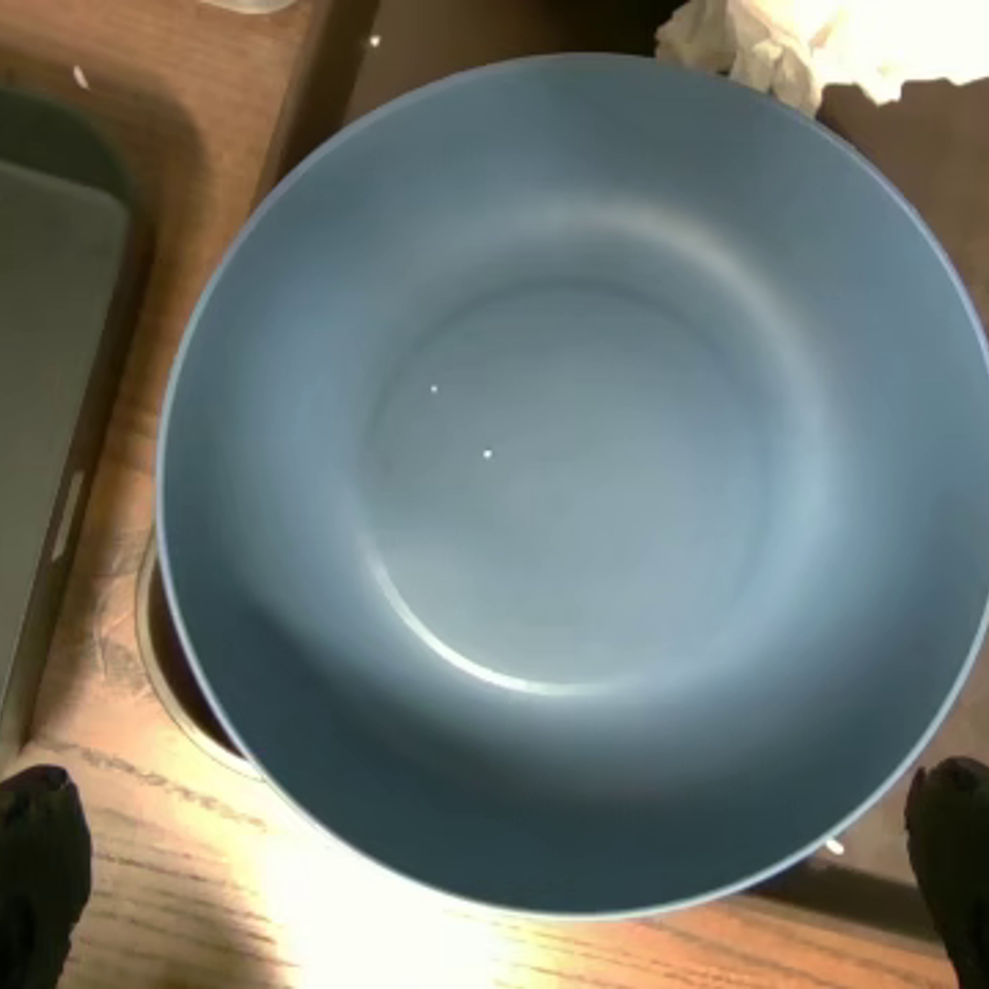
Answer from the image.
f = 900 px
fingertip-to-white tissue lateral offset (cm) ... 8.1 to the right
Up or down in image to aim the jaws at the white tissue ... up
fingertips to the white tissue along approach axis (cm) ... 19.4
